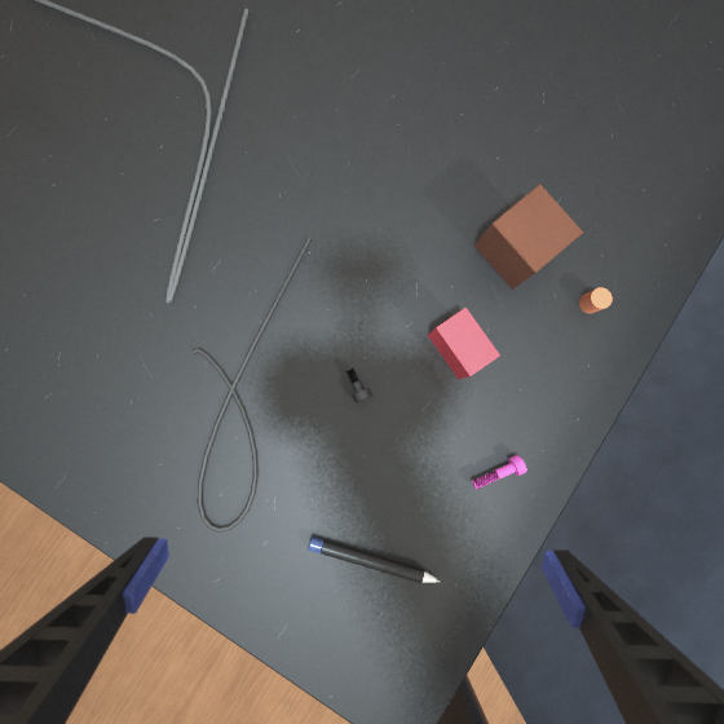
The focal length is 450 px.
depth reading for the block near (463, 344): 34.5 cm
the cap near (595, 300) depth (from camera): 37.0 cm
the pen near (370, 560) depth from viewpoint: 35.3 cm
true distance the block near (463, 344) to the cap near (595, 300): 12.2 cm
extra depth of the spot at pixel (170, 693) over the spot at pixel (454, 631): 60.9 cm
the spot at pixel (120, 684) depth value: 96.7 cm
camera-to-bolt near (358, 387) distance: 36.5 cm
the spot at pixel (109, 313) depth from viewpoint: 37.6 cm
